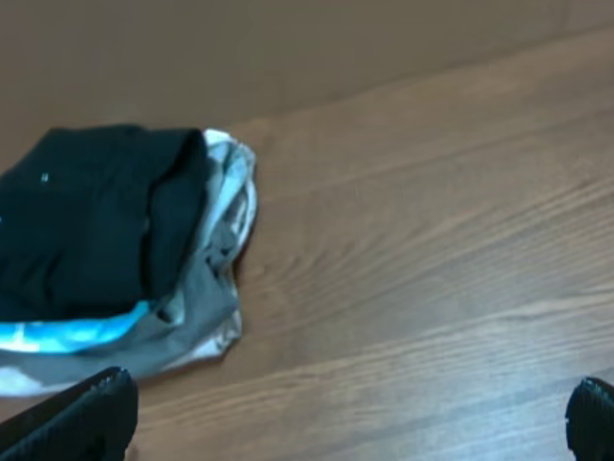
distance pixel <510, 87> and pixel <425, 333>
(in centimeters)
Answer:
36.6
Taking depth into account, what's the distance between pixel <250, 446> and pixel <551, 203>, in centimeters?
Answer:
37.9
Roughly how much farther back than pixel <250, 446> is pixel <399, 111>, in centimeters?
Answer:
20.6
